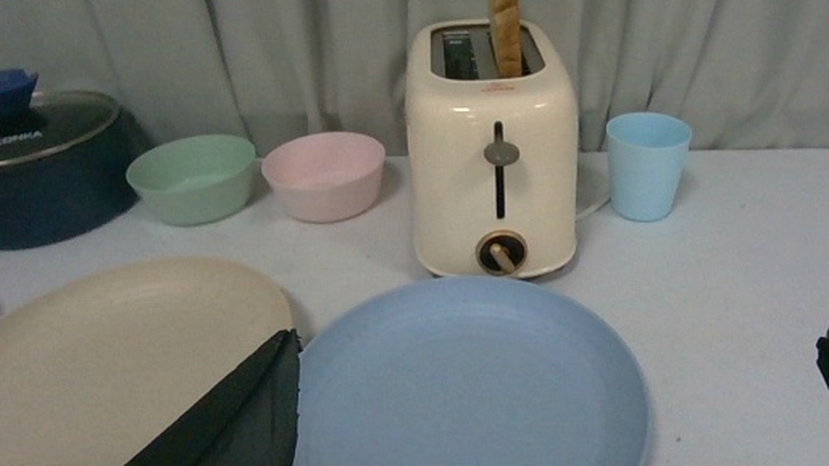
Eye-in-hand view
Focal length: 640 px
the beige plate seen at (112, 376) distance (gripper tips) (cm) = 44.3
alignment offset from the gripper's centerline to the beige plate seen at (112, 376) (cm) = left by 26.5, then down by 26.2
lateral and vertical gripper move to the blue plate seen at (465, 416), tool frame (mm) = left by 20, then down by 257
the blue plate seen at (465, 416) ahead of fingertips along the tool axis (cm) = 20.3
